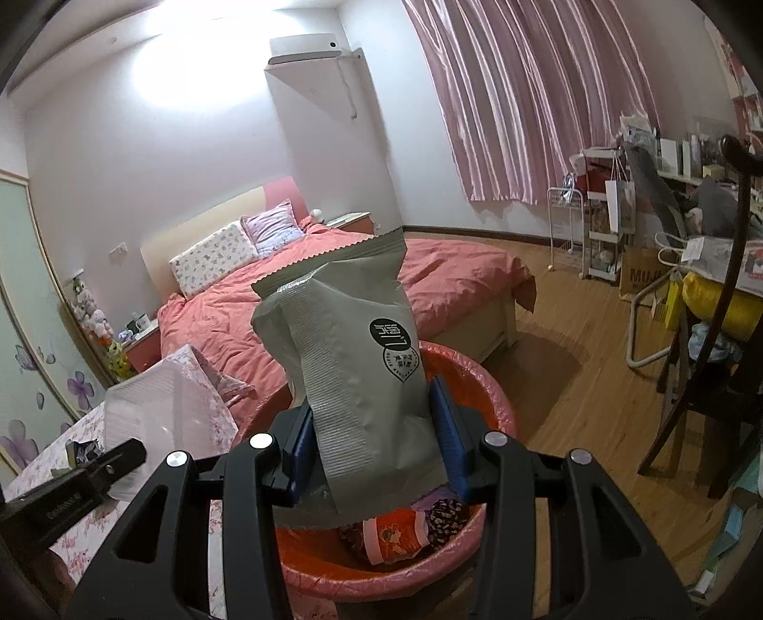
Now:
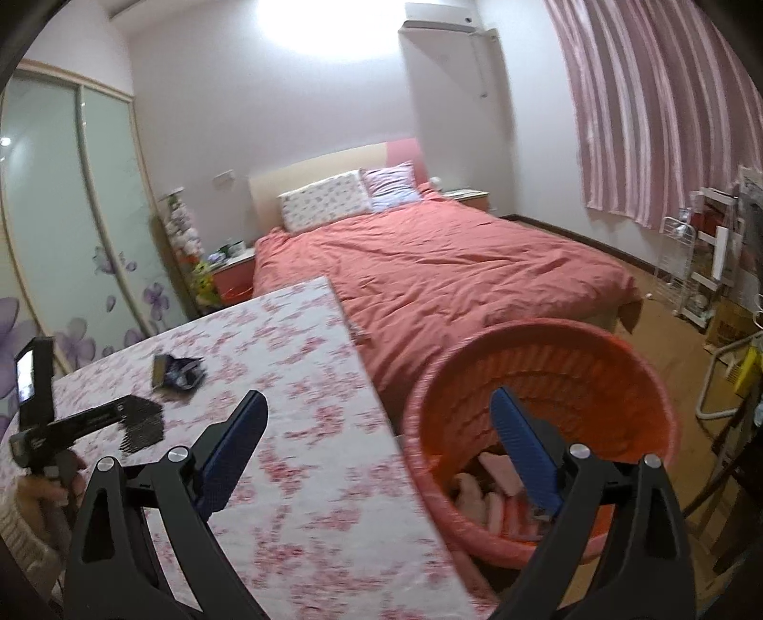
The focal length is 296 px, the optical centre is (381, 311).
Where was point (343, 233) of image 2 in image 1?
[233, 287]
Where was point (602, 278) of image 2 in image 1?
[482, 269]
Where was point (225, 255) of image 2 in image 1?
[133, 331]
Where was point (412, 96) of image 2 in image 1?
[283, 133]
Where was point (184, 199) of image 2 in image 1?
[85, 280]
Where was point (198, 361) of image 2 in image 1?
[95, 442]
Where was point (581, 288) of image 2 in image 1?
[458, 286]
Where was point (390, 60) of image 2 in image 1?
[259, 101]
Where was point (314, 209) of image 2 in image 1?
[203, 268]
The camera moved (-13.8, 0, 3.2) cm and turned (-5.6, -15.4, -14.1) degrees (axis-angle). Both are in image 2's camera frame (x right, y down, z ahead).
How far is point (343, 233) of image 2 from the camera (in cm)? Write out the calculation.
In image 1: (233, 287)
Lens distortion: too large to triangulate
Depth ~ 188.7 cm
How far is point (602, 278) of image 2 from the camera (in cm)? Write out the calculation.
In image 1: (482, 269)
Lens distortion: too large to triangulate
Depth ~ 82.8 cm
